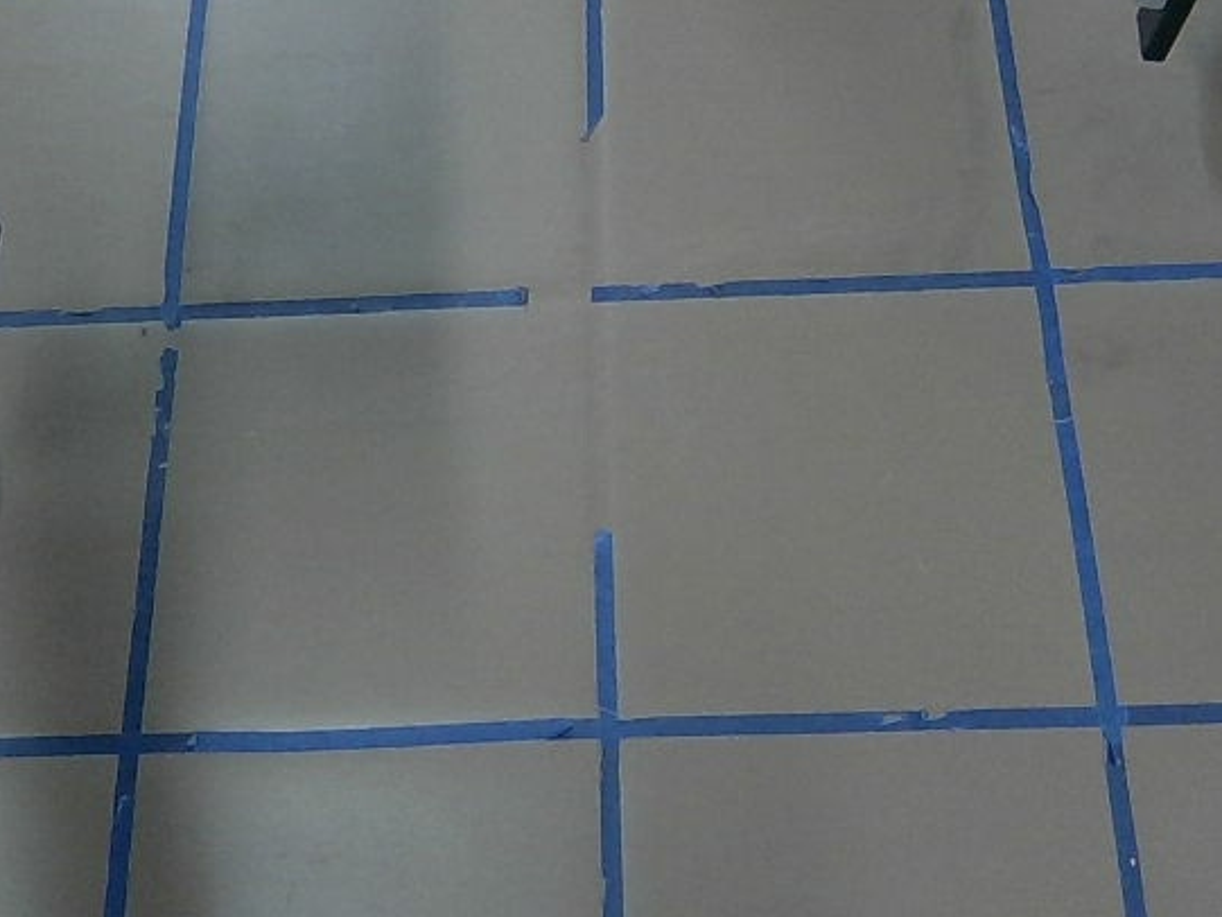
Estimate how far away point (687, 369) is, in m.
0.864
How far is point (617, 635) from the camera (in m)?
0.802
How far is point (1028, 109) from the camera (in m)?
0.916
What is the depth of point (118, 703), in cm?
80.5
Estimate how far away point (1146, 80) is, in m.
0.921
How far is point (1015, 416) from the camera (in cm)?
84.0
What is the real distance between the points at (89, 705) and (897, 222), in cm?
50.8
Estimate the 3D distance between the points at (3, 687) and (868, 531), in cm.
45.3
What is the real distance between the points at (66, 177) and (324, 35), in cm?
17.6
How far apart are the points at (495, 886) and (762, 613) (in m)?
0.187
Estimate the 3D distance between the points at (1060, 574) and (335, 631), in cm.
37.3
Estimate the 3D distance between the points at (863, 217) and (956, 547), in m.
0.197
